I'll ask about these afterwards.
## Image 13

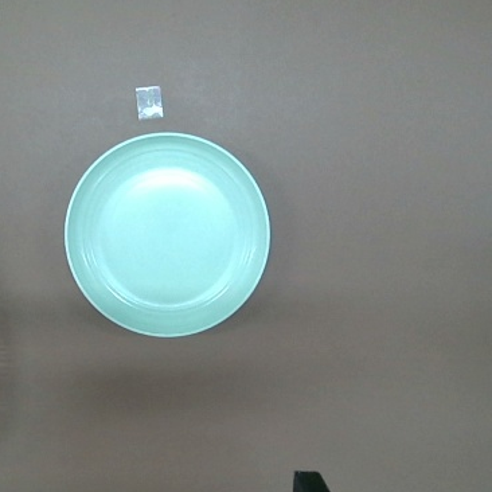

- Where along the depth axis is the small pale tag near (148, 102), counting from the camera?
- about 50 centimetres
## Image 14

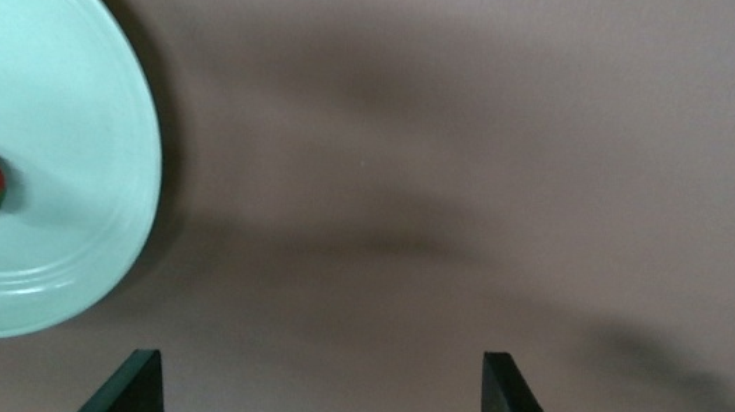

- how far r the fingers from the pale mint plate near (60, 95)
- about 16 centimetres
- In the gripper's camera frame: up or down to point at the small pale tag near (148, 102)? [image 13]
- up
